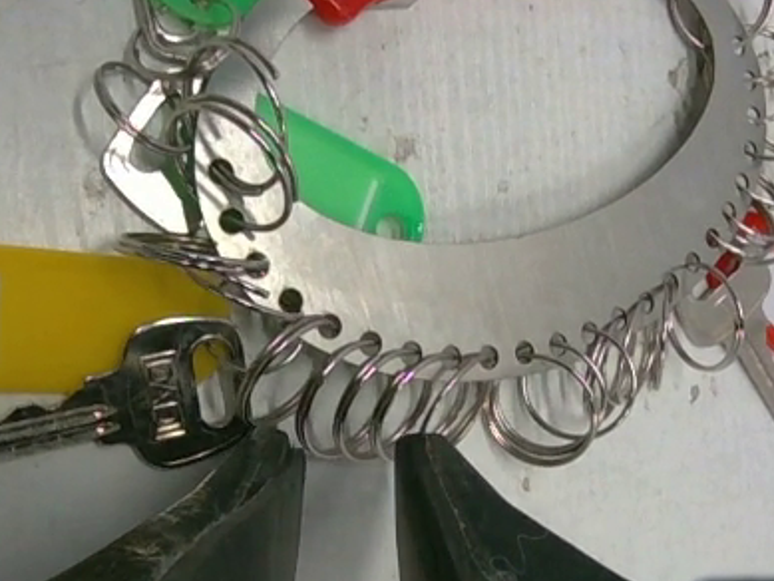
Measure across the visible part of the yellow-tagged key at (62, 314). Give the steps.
True size ~ 2.2 cm
Edge pixels: (60, 392), (65, 251)
Size in pixels = sqrt((65 - 60)**2 + (392 - 251)**2) = 141 px
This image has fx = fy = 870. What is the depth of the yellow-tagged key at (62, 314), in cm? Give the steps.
Depth = focal length * true size / size in pixels = 870 * 2.2 / 141 = 13.6 cm
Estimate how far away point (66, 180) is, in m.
0.14
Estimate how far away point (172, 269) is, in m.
0.14
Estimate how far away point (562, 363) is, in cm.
16.8
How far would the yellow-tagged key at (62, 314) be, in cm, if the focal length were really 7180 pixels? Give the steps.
Depth = focal length * true size / size in pixels = 7180 * 2.2 / 141 = 112.0 cm
